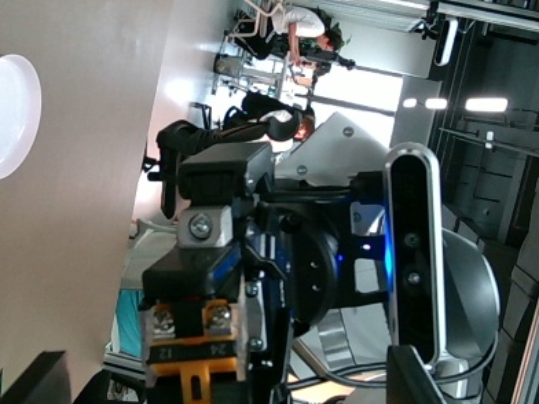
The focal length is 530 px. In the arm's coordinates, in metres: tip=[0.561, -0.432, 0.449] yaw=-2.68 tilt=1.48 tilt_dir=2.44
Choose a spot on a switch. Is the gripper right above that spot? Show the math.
Switch: at (190, 363)
Where the gripper would land: left of the picture
Gap right in the picture ≈ -0.006 m (measured in the arm's xy plane; from this camera angle, the point appears right of the landing spot)
Gap up in the picture ≈ -0.027 m
Picture right, in the arm's axes = (cos(yaw), sin(yaw)) = (cos(-2.68), sin(-2.68)) = (-0.895, -0.445)
Picture up, in the arm's axes = (-sin(yaw), cos(yaw)) = (0.445, -0.895)
Move = gap right × picture right + gap up × picture up = -0.006 × (-0.895, -0.445) + (-0.027) × (0.445, -0.895) = (-0.007, 0.027) m
Goal = tip + move = (0.561, -0.432) + (-0.007, 0.027) = (0.554, -0.405) m
Length of the move = √((-0.007)² + 0.027²) = 0.028 m
Lined up (within 0.02 m)? 0.028 ≥ 0.02, so no
